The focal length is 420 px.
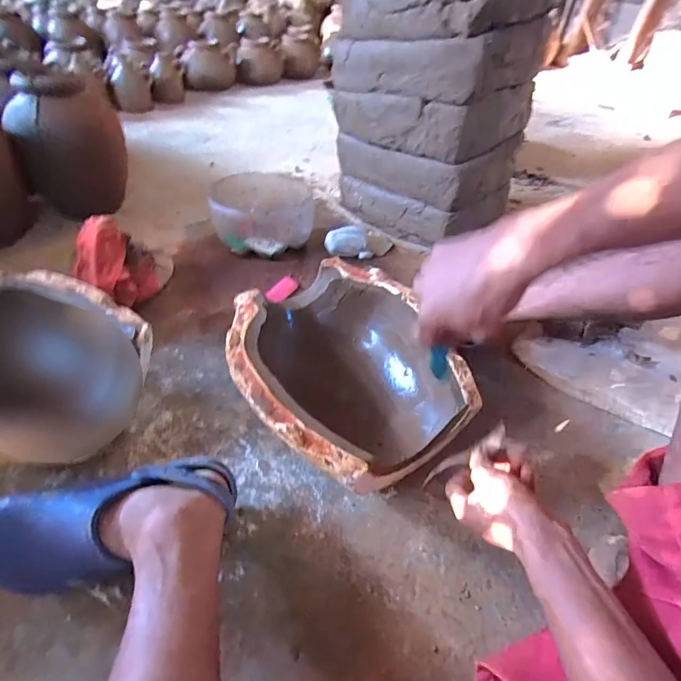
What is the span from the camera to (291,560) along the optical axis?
49.8 centimetres

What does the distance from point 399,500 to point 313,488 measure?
0.375 feet

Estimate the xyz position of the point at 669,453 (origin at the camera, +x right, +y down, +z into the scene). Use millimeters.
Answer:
(360, 123, 463)

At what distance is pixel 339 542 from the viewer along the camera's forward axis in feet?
1.68

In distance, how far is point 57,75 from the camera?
0.93m

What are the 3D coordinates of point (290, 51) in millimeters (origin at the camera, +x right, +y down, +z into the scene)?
(-279, -1615, 2368)

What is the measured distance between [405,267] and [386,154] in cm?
25.9

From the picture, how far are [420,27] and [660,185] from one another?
2.148 ft

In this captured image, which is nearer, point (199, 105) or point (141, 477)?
point (141, 477)

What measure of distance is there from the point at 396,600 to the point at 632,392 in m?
0.53

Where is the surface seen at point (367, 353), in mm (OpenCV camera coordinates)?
(44, 20, 675)

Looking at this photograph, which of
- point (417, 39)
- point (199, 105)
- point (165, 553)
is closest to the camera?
point (165, 553)

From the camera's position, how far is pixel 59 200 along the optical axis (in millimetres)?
1077

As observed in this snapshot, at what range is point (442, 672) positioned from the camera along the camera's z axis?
425mm

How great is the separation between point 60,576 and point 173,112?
1947mm

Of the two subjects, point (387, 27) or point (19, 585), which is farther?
point (387, 27)

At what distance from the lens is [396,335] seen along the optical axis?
2.148 feet

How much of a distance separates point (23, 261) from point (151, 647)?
971 mm

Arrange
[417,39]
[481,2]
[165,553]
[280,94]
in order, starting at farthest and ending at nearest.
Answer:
[280,94] > [417,39] > [481,2] > [165,553]

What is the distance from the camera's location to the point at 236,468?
58.5 cm

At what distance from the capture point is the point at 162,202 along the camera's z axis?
1171mm

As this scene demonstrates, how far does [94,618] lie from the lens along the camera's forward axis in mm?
444

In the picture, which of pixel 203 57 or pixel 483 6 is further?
pixel 203 57
